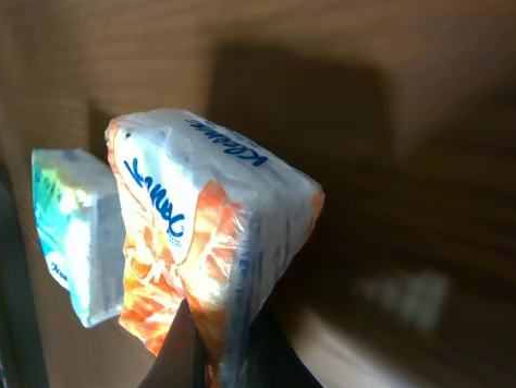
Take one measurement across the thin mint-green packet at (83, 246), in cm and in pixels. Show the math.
True size ≈ 8.4 cm
Opposite edges: (66, 149), (98, 323)
Size in pixels = sqrt((98 - 66)^2 + (323 - 149)^2) = 177 px
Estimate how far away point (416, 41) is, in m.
0.07
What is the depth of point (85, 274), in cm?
15.4
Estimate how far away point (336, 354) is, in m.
0.09
